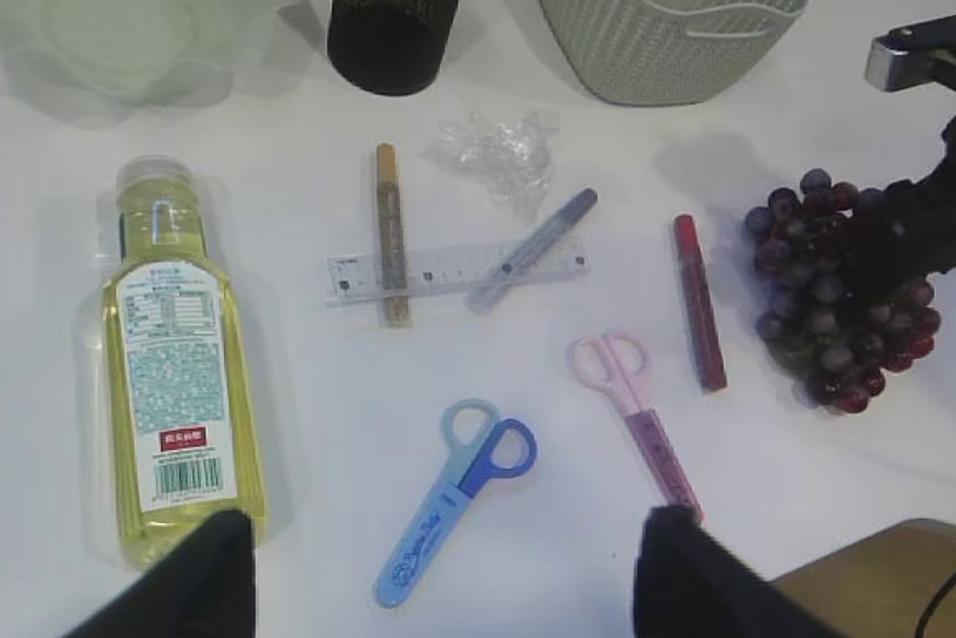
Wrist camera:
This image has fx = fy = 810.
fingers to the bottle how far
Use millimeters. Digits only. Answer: 246
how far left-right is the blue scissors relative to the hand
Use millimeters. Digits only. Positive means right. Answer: +16
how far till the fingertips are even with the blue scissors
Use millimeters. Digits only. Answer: 274
